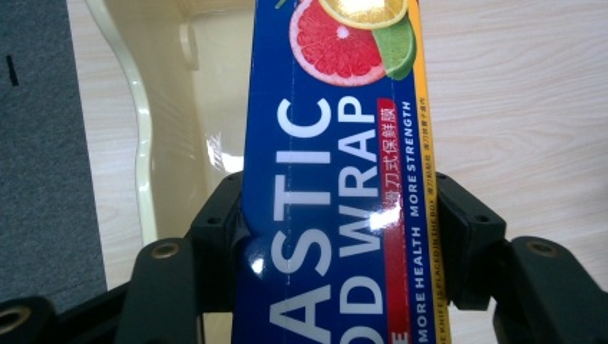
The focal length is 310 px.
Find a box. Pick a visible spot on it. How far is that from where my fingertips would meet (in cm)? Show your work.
Where the fingertips would meet: at (330, 192), depth ~ 11.4 cm
Box: at (333, 208), depth ~ 8.3 cm
Forward = object depth - fingertip depth = 8.3 - 11.4 = -3.1 cm
Right of the fingertips ~ -0.2 cm
Down from the fingertips ~ 0.2 cm
Total distance = sqrt(forward**2 + right**2 + down**2) = sqrt((-3.1)**2 + (-0.2)**2 + 0.2**2) = 3.1 cm
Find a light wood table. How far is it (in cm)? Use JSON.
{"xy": [516, 108], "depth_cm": 41.6}
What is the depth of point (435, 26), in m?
0.41
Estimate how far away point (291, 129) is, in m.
0.09
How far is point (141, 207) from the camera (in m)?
0.21
